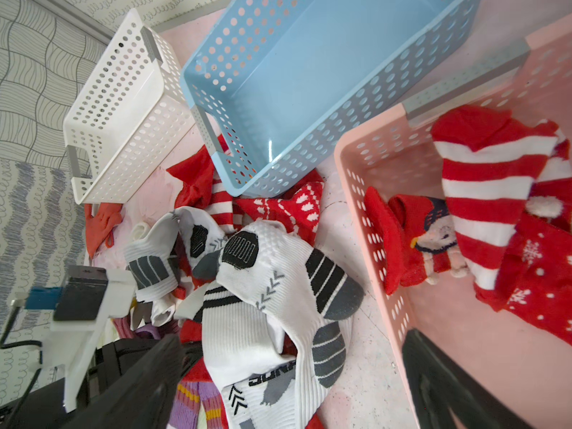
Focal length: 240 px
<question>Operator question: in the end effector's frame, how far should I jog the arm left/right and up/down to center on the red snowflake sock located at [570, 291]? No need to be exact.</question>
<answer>Right 20 cm, then down 4 cm.</answer>
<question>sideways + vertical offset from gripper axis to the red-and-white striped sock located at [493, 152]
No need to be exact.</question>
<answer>Right 15 cm, then up 5 cm.</answer>
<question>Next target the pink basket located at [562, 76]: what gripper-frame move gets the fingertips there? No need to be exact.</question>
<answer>Right 22 cm, then up 9 cm, then forward 16 cm.</answer>
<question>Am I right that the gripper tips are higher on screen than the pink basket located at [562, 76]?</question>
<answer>No.</answer>
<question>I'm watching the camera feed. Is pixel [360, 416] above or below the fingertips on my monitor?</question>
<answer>Below.</answer>
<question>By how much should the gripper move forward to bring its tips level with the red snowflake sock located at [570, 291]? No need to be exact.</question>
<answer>7 cm.</answer>
